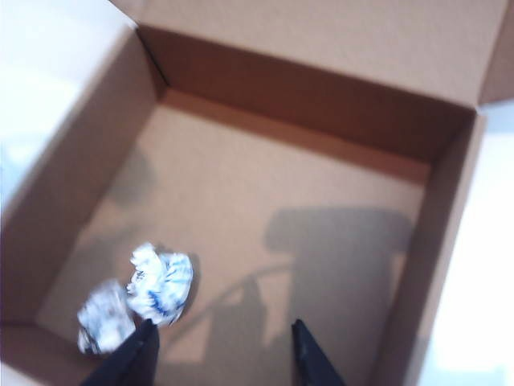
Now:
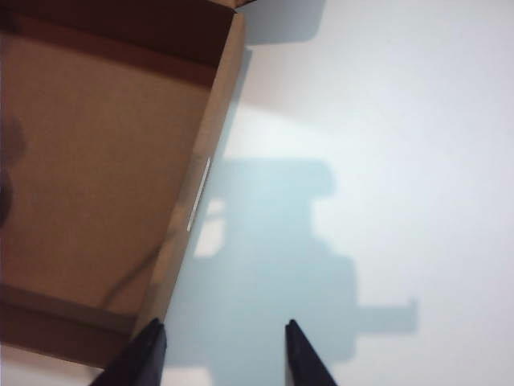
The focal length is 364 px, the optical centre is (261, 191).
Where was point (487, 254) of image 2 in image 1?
out of view
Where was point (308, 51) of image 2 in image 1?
out of view
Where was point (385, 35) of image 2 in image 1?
out of view
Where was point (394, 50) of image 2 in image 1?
out of view
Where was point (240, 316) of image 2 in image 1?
out of view
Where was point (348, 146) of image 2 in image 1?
out of view
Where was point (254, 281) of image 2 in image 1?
out of view
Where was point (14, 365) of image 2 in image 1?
out of view
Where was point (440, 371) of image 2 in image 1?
out of view
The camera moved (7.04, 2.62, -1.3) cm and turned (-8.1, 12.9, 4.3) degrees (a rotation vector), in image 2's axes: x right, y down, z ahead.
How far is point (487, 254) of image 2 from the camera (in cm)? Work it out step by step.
Match in image 1: out of view, so can't triangulate
Depth by eye ≈ 24.5 cm
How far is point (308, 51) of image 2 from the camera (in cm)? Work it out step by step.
Match in image 1: out of view, so can't triangulate
Depth by eye ≈ 26.2 cm
